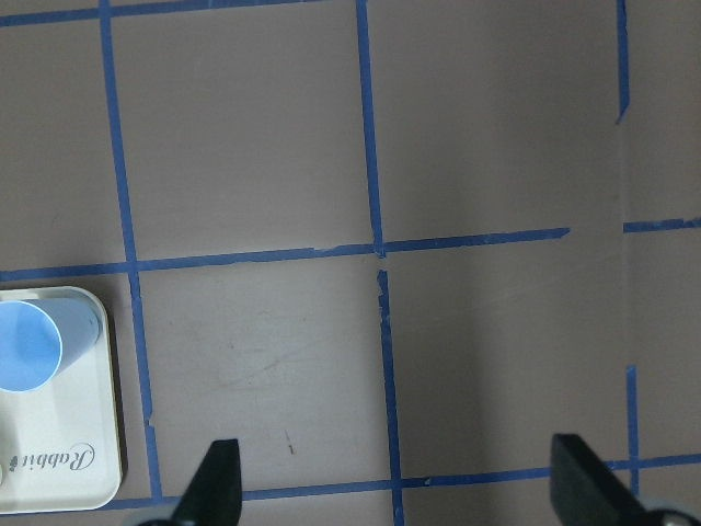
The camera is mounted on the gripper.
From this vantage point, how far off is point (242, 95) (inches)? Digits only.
18.9
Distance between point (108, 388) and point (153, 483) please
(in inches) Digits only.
4.2
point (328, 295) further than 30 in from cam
No
